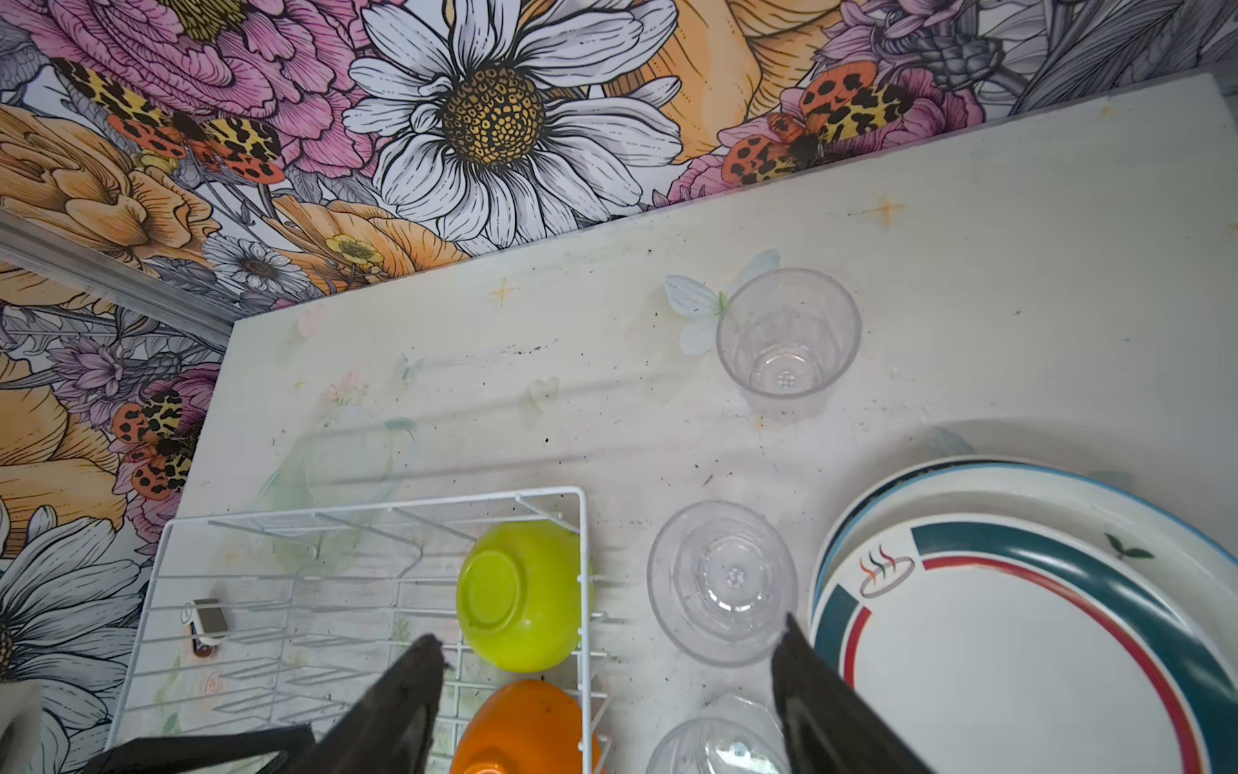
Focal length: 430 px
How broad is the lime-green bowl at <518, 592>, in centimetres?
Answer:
8.8
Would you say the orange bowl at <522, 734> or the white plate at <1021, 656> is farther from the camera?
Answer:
orange bowl
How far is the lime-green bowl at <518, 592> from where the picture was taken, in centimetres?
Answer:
29.6
